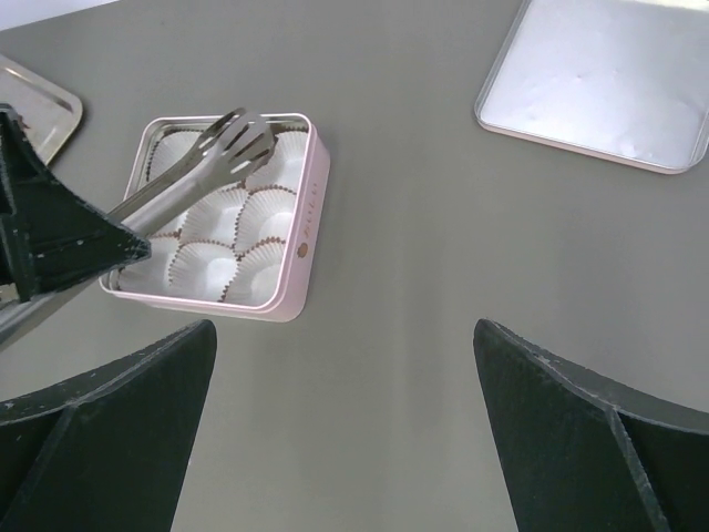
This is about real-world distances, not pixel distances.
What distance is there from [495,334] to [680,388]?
262 mm

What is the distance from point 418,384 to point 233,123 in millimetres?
250

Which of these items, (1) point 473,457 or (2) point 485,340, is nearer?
(2) point 485,340

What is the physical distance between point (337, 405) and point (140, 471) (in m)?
0.27

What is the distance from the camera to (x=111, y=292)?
0.38 meters

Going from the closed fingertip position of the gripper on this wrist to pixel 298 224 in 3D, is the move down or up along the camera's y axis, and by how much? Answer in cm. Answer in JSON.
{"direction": "up", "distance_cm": 5.8}

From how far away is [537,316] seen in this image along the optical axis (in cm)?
33.8

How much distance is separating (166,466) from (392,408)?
10.12 inches

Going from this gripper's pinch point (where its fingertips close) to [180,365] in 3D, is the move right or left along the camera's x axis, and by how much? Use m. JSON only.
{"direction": "left", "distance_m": 0.044}

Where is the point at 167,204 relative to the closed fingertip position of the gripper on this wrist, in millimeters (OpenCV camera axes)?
(-127, -66, 154)

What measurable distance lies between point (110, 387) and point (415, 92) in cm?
41.0

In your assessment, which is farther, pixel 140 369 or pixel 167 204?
pixel 167 204

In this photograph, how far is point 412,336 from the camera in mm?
359

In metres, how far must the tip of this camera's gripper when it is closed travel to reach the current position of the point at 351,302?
0.23

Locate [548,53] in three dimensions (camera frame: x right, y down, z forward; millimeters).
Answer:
(182, -202, 402)

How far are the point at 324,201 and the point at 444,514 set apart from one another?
28.2 cm

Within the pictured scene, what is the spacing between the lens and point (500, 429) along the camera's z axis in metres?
0.12

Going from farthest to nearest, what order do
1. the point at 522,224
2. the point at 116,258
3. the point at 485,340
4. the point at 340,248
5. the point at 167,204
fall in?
the point at 340,248, the point at 522,224, the point at 167,204, the point at 116,258, the point at 485,340

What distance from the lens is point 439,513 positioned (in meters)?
0.32

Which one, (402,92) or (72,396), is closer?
(72,396)

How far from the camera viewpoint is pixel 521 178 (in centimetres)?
37.5

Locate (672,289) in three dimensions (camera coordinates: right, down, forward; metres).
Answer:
(0.238, 0.015, 0.320)

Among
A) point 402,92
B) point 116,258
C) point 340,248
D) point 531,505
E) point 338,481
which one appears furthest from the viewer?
point 402,92

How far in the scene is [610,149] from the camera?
0.36m

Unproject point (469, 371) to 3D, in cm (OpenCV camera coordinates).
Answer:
(9.0, 8.0, 34.0)

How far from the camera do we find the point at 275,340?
1.274ft

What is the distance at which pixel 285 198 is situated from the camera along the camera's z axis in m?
0.40
